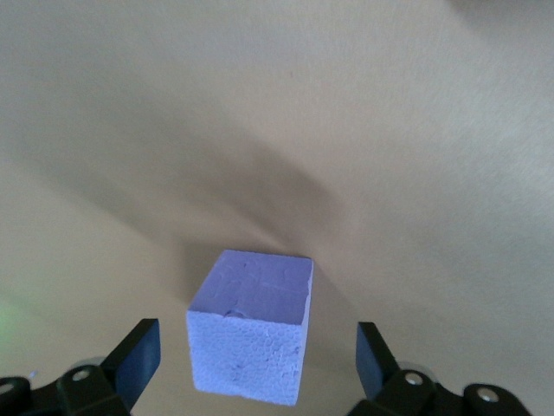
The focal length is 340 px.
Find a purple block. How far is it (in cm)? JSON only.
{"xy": [248, 311], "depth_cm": 17.0}
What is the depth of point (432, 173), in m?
0.178
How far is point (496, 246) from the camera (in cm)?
18.7
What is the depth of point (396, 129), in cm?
17.2
